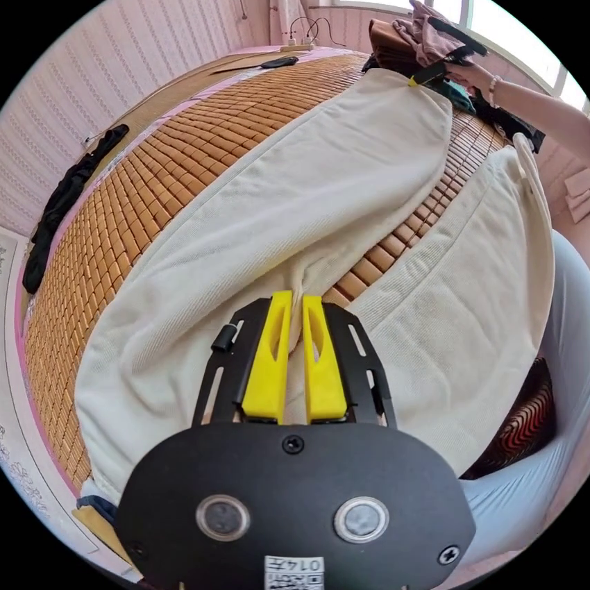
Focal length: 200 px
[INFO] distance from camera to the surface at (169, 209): 31.0 centimetres
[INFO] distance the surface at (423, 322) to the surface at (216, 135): 57.2 centimetres
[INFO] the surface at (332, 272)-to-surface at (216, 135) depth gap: 13.2 centimetres
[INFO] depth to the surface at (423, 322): 18.5 centimetres
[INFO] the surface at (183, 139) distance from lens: 38.1 centimetres
